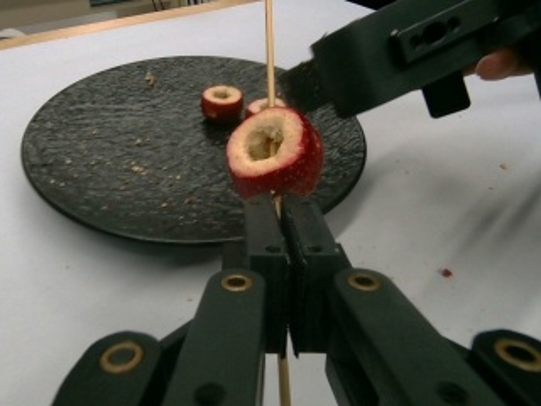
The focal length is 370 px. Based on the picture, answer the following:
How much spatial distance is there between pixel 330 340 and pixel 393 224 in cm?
15.1

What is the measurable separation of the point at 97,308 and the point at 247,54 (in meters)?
0.303

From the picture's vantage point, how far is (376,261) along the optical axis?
0.635 ft

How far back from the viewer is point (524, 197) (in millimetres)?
246

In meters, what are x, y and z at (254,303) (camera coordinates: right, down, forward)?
(-0.003, 0.018, 0.065)

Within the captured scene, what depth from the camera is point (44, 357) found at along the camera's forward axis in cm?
13.6

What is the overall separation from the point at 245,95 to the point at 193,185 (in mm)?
110

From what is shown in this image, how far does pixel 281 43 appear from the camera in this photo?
1.343 feet

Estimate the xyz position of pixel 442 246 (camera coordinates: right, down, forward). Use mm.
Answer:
(92, 23, 207)

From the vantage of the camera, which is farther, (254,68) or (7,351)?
(254,68)

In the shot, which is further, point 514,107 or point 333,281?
point 514,107

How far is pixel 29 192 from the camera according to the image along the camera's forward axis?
200 mm

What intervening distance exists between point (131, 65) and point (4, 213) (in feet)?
0.502

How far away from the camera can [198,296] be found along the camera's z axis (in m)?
0.165

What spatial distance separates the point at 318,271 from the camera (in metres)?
0.077

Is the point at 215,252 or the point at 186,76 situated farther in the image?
the point at 186,76

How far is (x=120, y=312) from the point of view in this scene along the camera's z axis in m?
0.154
